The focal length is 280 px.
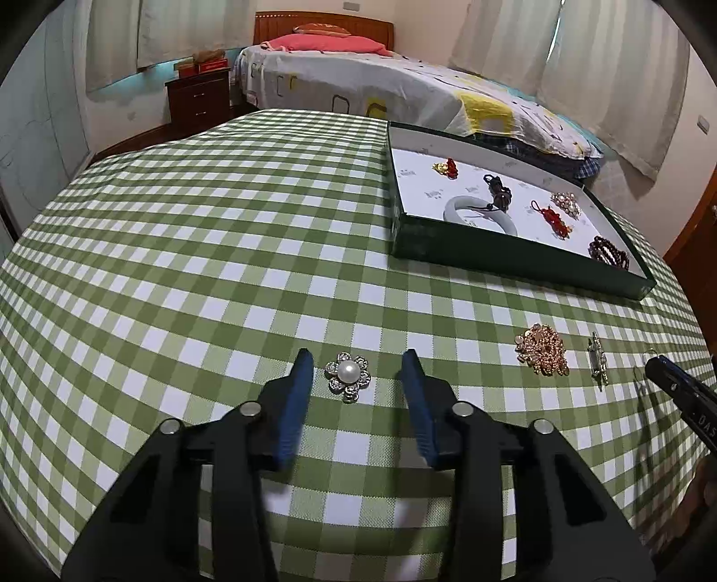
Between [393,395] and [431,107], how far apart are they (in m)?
0.567

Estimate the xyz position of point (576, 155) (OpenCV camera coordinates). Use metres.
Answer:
(0.999, -0.617, 0.856)

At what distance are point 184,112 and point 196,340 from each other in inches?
81.63

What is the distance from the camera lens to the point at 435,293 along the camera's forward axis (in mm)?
167

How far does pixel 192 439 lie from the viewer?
62 mm

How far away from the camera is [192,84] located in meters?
1.208

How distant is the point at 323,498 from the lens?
8.9cm

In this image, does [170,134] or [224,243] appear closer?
[224,243]

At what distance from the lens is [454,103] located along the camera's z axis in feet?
1.409

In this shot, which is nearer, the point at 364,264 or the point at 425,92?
the point at 364,264

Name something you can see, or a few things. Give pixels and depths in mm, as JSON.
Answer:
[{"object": "pearl brooch", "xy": [347, 376], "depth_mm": 121}, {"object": "green-and-white checked tablecloth", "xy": [179, 250], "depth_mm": 163}]

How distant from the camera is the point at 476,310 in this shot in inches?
6.39

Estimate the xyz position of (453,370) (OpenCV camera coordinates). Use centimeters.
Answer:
(5.0, 4.2, 13.5)

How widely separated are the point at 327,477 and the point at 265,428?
47 millimetres

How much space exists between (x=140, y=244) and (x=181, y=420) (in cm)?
14.4

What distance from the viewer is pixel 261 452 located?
62 mm

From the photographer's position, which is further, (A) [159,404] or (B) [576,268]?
(B) [576,268]

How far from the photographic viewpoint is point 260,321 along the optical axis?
13.9cm
